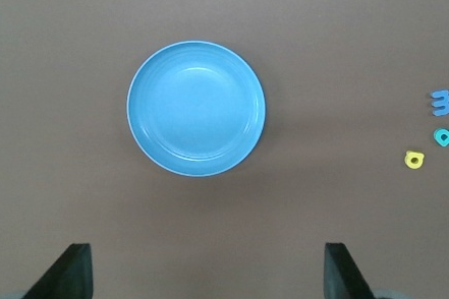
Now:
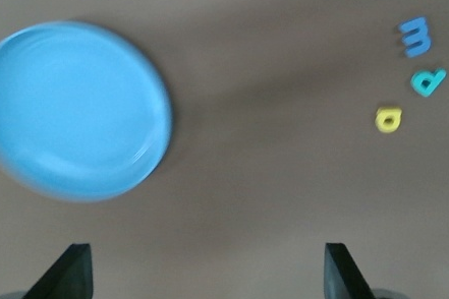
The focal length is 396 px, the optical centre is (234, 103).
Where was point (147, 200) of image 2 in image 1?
[223, 189]
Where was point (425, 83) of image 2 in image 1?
[443, 137]
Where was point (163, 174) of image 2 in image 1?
[242, 169]
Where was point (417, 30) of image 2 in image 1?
[443, 98]
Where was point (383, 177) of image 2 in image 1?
[403, 205]
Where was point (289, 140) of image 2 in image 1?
[341, 161]
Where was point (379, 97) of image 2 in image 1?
[409, 141]
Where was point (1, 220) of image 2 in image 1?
[104, 183]
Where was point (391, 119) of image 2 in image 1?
[416, 160]
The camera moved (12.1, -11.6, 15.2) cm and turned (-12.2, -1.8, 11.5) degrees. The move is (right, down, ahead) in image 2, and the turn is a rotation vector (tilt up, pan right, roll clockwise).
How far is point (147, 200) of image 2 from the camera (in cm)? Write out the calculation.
Match in image 1: (223, 189)
Lens distortion: small
Without the rotation = (223, 189) rotated by (12.2, 1.8, -11.5) degrees = (244, 103)
Parallax in x = 244 − 147 = 97 px
Pixels from centre = 244 − 234 = 10 px
Depth = (focal length × move right − pixels from centre × move ahead) ÷ parallax = (396 × 12.1 − 10 × 15.2) ÷ 97 = (4791.6 − 152) ÷ 97 = 4639.6 ÷ 97 = 47.8 cm
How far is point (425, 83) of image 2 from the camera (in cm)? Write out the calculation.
Match in image 1: (443, 137)
Lens distortion: small
Without the rotation = (443, 137) rotated by (12.2, 1.8, -11.5) degrees = (457, 7)
Parallax in y = 7 − 83 = -76 px
Pixels from centre = 7 − 103 = -96 px
Depth = (focal length × move down − pixels from centre × move ahead) ÷ parallax = (396 × (-11.6) − (-96) × 15.2) ÷ (-76) = (-4593.6 − (-1459.2)) ÷ (-76) = -3134.4 ÷ (-76) = 41.2 cm
